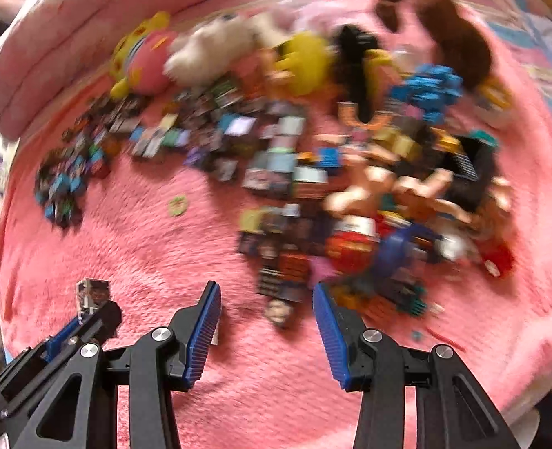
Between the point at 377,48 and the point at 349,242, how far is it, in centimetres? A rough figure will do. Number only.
27
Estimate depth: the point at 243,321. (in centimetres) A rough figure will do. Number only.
22
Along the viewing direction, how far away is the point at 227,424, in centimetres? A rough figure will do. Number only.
19
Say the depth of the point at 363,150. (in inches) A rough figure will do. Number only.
9
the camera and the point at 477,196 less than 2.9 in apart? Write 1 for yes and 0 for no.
0
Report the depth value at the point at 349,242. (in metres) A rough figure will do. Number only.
0.18
